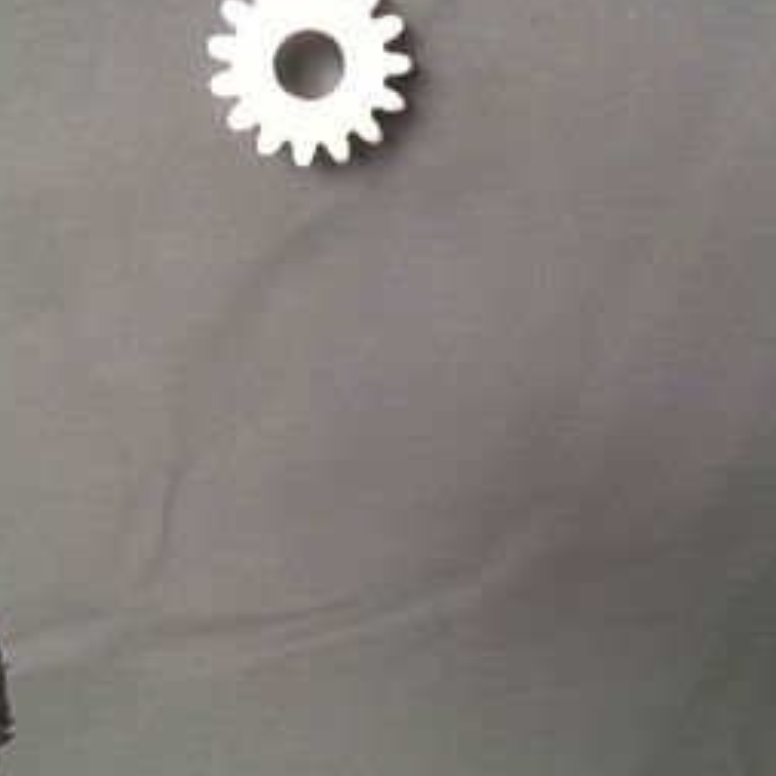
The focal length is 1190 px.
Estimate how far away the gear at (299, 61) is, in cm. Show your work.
Real size: about 3.8 cm
Endpoints: (225, 61), (409, 61)
Apparent size = 409 - 225 = 184 px
Distance from the camera = focal length * real size / apparent size = 1190 * 3.8 / 184 = 24.6 cm
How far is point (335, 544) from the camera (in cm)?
29.6
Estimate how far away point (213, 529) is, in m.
0.295
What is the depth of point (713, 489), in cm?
29.3
